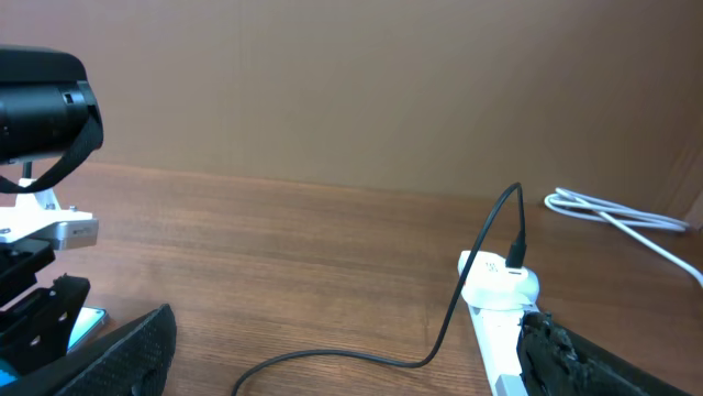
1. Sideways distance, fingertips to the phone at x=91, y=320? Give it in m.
left: 0.230 m
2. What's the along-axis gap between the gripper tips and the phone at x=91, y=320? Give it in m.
0.167 m
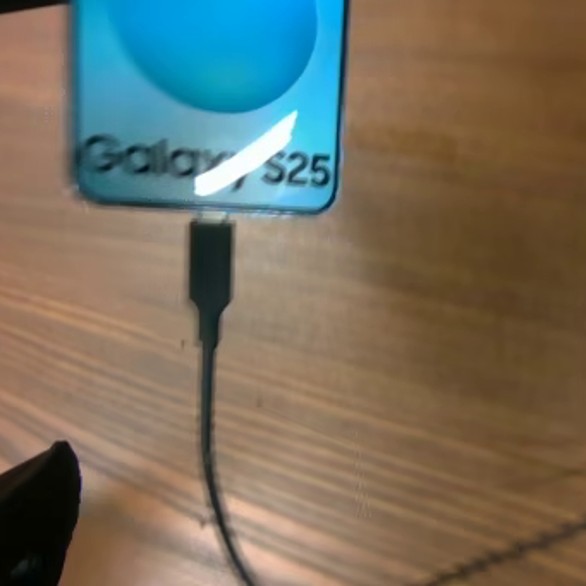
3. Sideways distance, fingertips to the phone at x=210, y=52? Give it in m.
left: 0.035 m
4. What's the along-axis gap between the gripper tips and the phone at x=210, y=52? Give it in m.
0.080 m
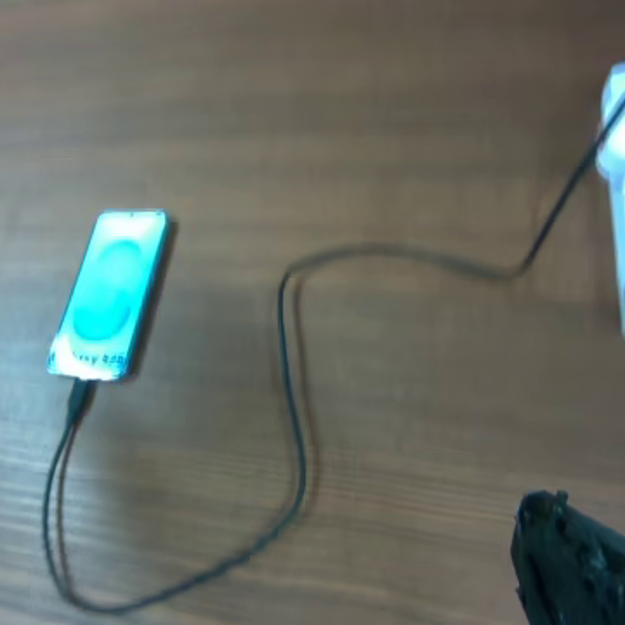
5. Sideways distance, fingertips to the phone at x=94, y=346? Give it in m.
left: 0.116 m
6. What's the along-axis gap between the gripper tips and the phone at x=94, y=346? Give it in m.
0.305 m
